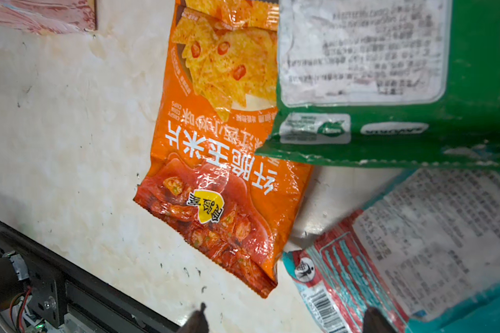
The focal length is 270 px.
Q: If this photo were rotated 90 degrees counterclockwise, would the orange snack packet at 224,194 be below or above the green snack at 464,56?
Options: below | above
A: below
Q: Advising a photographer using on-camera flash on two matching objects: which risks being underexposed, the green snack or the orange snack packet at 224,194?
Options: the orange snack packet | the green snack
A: the orange snack packet
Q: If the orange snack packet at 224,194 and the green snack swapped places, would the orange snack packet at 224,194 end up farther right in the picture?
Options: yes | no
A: yes
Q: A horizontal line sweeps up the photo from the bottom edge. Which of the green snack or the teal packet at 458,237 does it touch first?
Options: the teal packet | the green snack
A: the teal packet
